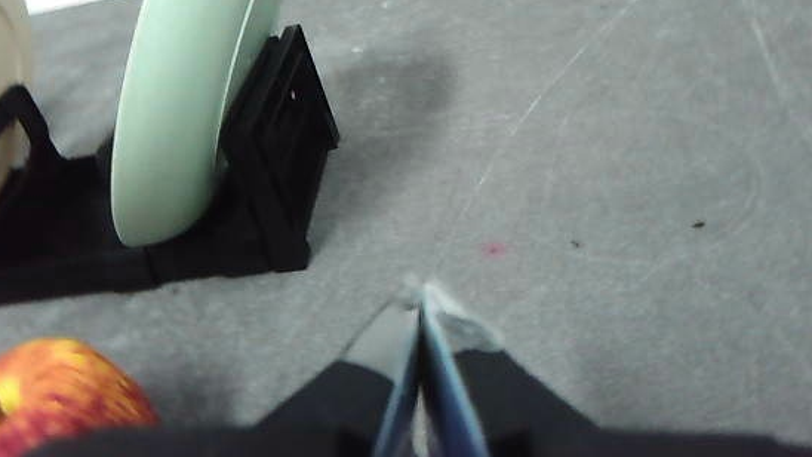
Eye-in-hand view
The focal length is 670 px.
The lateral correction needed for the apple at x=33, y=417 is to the left.
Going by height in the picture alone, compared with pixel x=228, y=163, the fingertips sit lower.
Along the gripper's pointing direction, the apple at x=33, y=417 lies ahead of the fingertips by 45 millimetres.
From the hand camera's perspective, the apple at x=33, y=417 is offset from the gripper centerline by 69 millimetres down.
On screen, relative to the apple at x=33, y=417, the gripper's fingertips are higher.
